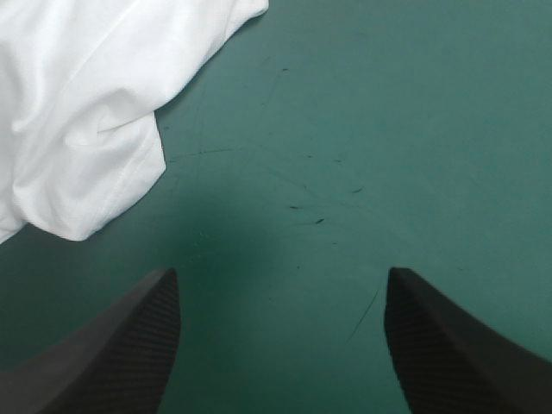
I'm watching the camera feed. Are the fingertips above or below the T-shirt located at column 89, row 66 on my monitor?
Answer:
Below.
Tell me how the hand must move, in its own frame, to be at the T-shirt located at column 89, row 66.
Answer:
10.9cm to the left; 5.0cm up; 15.4cm forward.
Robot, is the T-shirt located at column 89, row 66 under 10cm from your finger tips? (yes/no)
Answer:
No.
